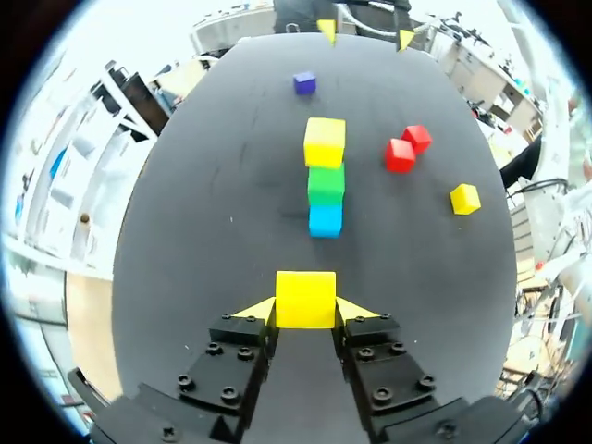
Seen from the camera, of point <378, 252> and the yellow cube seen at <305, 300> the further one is point <378, 252>.
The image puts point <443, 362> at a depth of 0.15 metres.
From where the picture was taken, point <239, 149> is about 0.25 metres away.
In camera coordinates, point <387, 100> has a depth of 0.27 metres.
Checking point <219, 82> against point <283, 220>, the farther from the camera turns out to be point <219, 82>.
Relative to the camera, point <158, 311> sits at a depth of 0.19 metres.
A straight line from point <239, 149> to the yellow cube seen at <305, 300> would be 0.23 metres long.
